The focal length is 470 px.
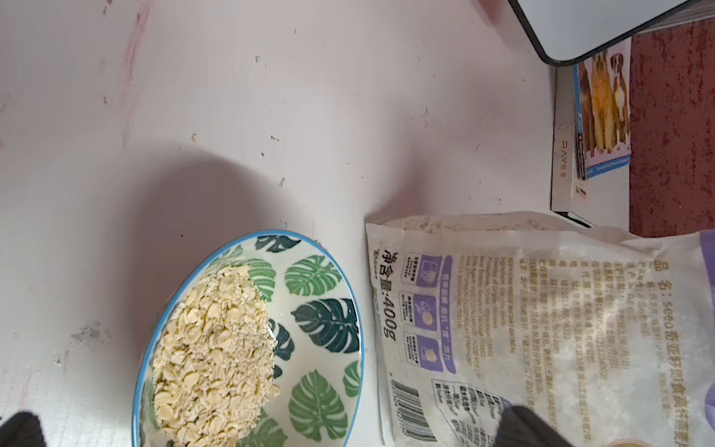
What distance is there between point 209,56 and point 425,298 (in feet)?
0.590

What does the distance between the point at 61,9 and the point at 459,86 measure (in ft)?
1.072

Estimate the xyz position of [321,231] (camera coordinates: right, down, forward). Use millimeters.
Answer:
(-25, 4, 305)

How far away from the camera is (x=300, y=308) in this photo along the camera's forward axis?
0.255 m

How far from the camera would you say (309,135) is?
29.4 cm

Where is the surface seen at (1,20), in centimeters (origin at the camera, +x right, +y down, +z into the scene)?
(-14.6, -7.7, 16.3)

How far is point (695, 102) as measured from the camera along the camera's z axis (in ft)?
2.571

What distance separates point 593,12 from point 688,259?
233 millimetres

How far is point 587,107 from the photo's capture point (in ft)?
1.872

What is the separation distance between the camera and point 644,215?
0.794 m

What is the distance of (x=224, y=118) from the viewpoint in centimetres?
24.6

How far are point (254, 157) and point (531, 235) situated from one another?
0.152 meters

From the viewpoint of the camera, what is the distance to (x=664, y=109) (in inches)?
31.71

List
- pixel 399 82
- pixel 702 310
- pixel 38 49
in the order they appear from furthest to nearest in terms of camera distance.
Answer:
pixel 399 82 > pixel 702 310 > pixel 38 49

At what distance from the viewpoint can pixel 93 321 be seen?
0.199 m

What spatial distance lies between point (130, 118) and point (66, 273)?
72 millimetres

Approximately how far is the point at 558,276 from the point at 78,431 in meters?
0.234

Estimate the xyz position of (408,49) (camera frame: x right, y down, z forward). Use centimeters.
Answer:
(3.8, -12.8, 36.9)

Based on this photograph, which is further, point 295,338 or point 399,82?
point 399,82

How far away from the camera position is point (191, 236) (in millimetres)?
234

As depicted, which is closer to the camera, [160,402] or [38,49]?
[38,49]

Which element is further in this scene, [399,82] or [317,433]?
[399,82]

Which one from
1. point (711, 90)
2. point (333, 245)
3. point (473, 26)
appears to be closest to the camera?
point (333, 245)
